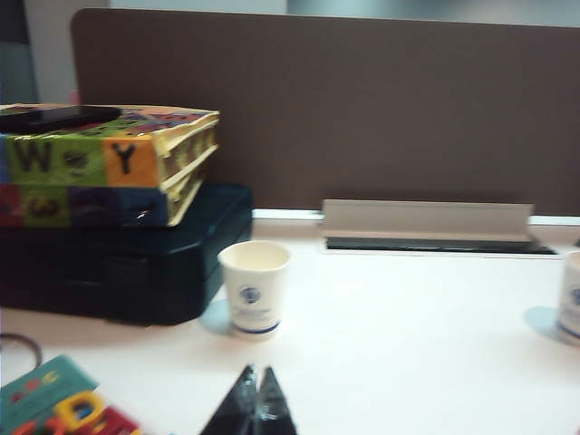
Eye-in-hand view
**What's nearer the camera in this picture, point (x=246, y=142) or point (x=22, y=48)?**
point (x=246, y=142)

**How far apart are point (x=22, y=26) and point (x=214, y=371) in real space, point to point?**
about 268.7 centimetres

**How far does point (x=113, y=252) lie from the point of view of this shot?**
about 42.4 centimetres

